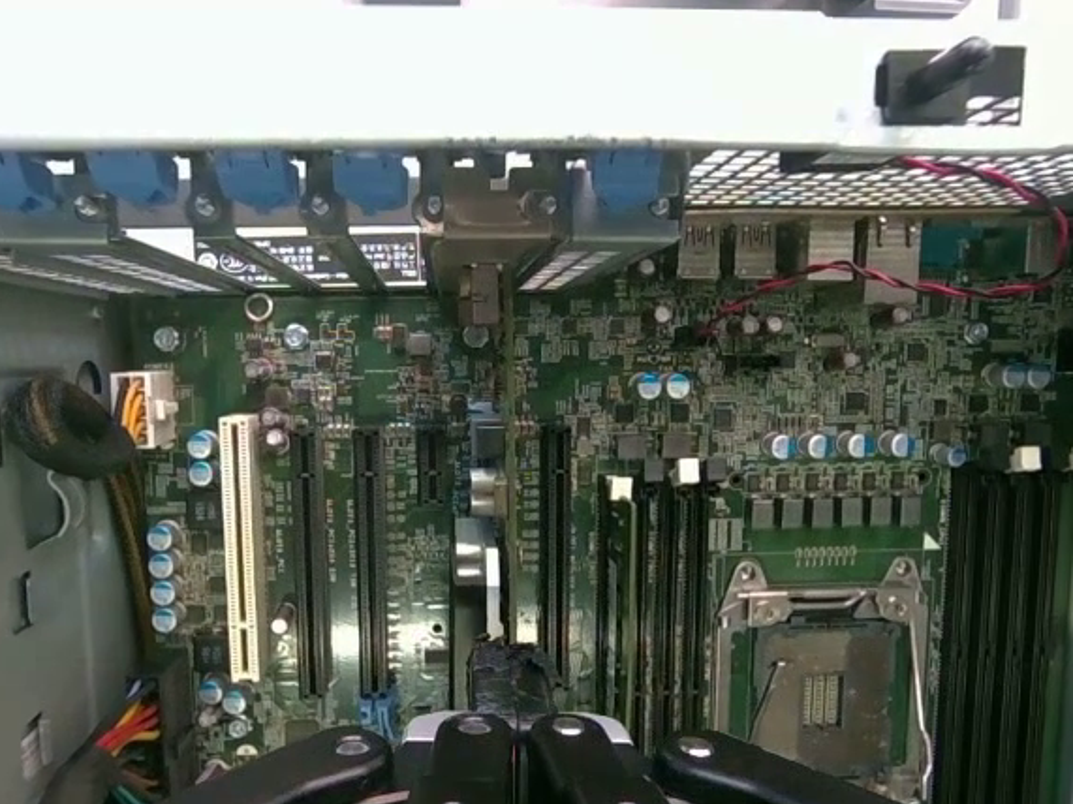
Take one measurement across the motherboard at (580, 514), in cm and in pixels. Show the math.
True size: about 31.3 cm
Endpoints: (146, 485), (1056, 546)
Size in pixels = sqrt((1056 - 146)^2 + (546 - 485)^2) = 912 px
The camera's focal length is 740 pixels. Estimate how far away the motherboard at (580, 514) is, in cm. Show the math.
Distance = focal length * true size / size in pixels = 740 * 31.3 / 912 = 25.4 cm
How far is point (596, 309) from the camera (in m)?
0.244
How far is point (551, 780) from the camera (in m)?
0.095
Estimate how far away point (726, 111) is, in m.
0.093
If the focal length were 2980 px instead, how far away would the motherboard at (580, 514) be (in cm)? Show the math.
Distance = focal length * true size / size in pixels = 2980 * 31.3 / 912 = 102.3 cm
